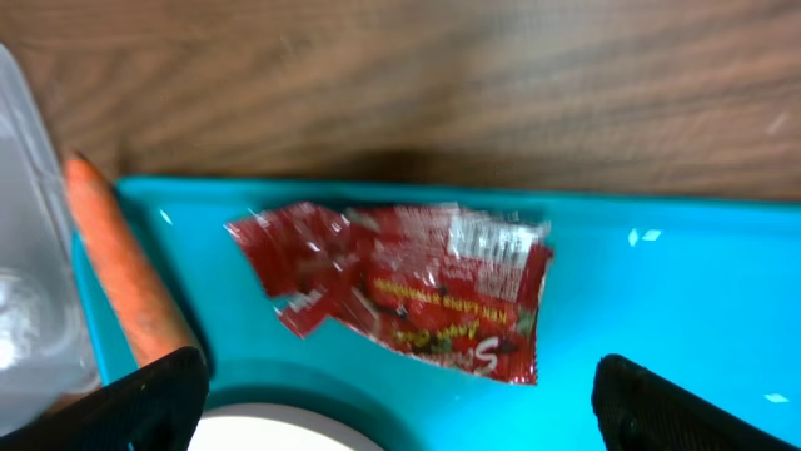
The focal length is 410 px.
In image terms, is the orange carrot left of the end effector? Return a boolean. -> true
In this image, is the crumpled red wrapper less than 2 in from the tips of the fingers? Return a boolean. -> false
